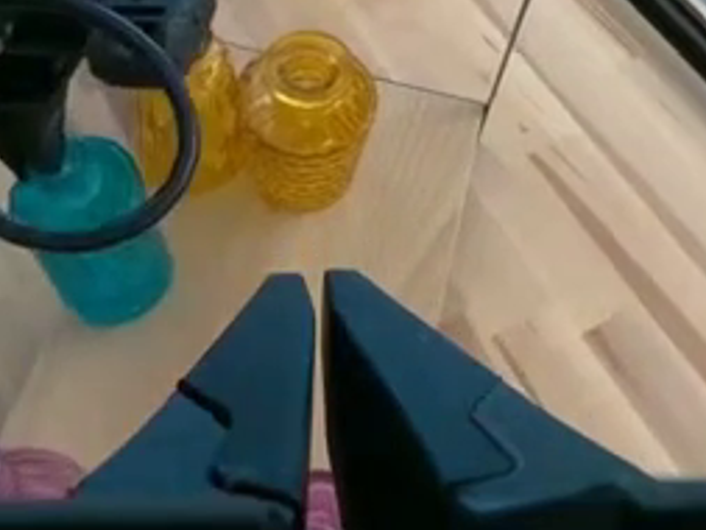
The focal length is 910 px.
check: width of the yellow vase at pixel column 308, row 85 < 0.032 m? Nope
i need the depth for the yellow vase at pixel column 308, row 85
(Unit: m) Digits only. 0.445
